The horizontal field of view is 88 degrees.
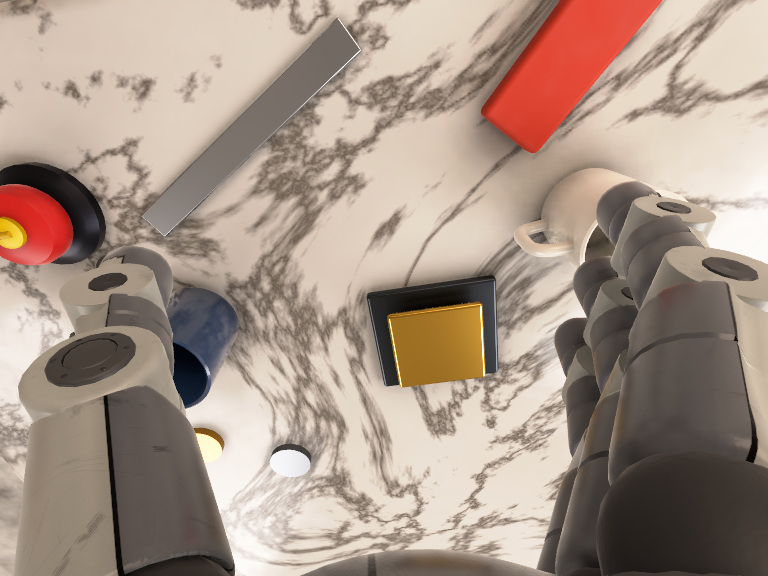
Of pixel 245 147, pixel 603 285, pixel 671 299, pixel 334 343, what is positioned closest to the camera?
pixel 671 299

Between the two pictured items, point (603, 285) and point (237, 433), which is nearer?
point (603, 285)

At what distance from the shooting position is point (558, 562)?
2.87 inches

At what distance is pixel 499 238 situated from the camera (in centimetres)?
41.0

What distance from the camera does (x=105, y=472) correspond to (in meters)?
0.069

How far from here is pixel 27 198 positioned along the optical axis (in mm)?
341

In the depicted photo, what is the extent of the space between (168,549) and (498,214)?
385 millimetres

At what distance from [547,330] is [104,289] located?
443 mm

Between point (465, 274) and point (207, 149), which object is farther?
point (465, 274)

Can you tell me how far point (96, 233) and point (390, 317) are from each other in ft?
0.990

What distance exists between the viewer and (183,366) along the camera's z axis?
1.429 ft

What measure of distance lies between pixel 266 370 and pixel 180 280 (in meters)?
0.145

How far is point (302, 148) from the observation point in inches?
14.43

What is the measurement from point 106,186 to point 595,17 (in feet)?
1.462

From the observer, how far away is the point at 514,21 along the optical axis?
1.058ft

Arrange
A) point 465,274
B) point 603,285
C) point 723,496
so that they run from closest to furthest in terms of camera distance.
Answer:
point 723,496 < point 603,285 < point 465,274

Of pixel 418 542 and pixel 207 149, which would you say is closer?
pixel 207 149

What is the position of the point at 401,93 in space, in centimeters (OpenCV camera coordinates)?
(1.5, -16.9, 34.6)

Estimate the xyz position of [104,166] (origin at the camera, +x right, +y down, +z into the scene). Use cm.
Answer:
(-26.1, -11.4, 37.2)

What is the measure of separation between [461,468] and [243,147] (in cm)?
50.4

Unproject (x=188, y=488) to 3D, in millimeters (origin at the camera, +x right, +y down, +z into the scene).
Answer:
(-36, 37, 73)

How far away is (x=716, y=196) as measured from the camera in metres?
0.392

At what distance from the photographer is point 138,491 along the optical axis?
67mm
